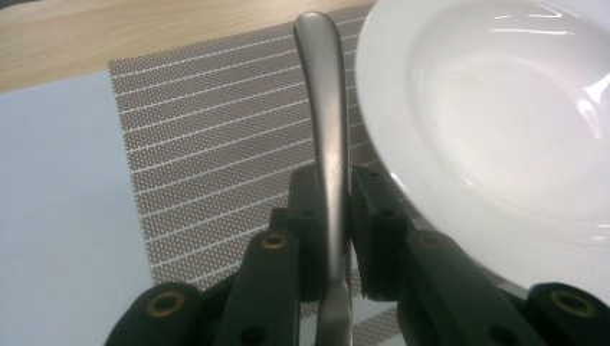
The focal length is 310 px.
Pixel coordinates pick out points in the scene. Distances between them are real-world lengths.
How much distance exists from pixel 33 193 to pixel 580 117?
12.26 inches

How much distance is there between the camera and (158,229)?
155mm

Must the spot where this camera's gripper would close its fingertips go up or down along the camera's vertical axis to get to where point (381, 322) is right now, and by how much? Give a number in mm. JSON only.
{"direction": "down", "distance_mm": 62}

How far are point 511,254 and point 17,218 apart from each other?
231 mm

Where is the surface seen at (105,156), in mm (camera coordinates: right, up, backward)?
(-108, 9, -168)

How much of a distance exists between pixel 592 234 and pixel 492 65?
112mm

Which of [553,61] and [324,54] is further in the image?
[553,61]

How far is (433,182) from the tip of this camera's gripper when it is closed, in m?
0.058

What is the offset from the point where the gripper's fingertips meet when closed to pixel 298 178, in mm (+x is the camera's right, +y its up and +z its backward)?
(-12, 6, 19)

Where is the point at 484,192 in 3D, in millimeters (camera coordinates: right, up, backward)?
(95, -10, -165)

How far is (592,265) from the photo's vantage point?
0.135 meters

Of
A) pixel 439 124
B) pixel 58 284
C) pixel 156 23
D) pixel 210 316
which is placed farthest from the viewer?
pixel 156 23

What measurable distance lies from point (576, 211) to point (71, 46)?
0.325 metres

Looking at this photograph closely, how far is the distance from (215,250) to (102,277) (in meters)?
0.052

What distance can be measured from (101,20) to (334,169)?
0.229 meters

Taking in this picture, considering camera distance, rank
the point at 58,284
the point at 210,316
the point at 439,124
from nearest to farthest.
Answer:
the point at 210,316, the point at 58,284, the point at 439,124

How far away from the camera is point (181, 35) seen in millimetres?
217

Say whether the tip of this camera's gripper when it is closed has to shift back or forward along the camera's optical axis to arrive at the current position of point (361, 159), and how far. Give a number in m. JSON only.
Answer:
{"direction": "forward", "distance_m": 0.064}

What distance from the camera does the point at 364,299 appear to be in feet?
0.481

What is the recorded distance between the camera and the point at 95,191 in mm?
161

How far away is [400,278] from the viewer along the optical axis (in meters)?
0.075

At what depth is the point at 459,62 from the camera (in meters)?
0.196

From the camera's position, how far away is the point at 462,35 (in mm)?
196

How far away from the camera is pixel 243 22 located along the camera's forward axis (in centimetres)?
22.0

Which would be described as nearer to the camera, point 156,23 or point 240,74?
point 240,74

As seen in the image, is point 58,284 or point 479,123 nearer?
point 58,284

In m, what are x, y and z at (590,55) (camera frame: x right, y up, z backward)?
(0.180, 0.074, -0.195)
